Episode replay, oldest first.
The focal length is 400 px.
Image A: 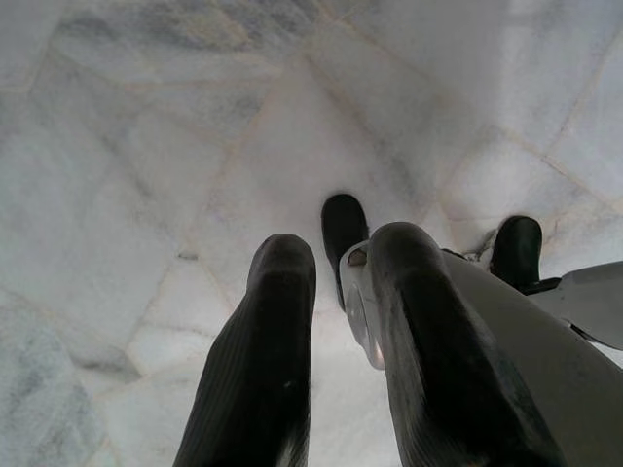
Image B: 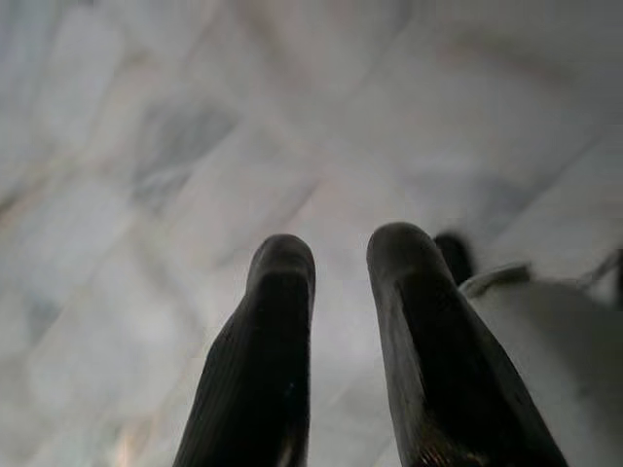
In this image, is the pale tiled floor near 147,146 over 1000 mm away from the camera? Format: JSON {"estimate": false}
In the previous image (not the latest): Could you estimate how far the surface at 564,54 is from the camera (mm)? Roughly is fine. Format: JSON {"estimate_mm": 614}
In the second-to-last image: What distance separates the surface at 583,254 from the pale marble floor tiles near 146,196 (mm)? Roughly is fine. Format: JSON {"estimate_mm": 726}
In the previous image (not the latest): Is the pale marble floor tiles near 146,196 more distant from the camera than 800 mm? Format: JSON {"estimate": false}
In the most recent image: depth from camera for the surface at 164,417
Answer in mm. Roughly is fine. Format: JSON {"estimate_mm": 795}
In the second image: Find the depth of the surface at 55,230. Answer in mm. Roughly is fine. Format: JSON {"estimate_mm": 822}
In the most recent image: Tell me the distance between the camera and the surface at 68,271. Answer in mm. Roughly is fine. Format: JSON {"estimate_mm": 822}
